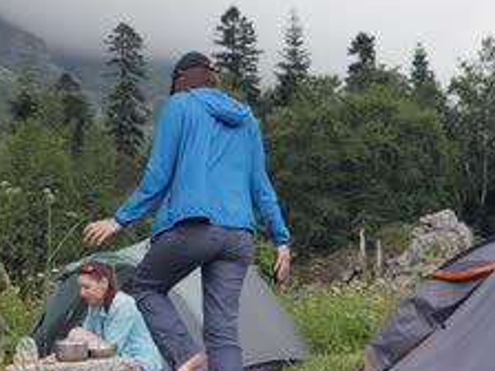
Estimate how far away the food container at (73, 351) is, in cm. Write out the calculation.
Endpoints: (53, 350), (89, 350)
Physical size ≈ 23.0 cm
Size in pixels = 89 − 53 = 36 px
Focal length ≈ 930 px
Depth = focal length × physical size ÷ size in pixels = 930 × 23.0 ÷ 36 = 594.2 cm
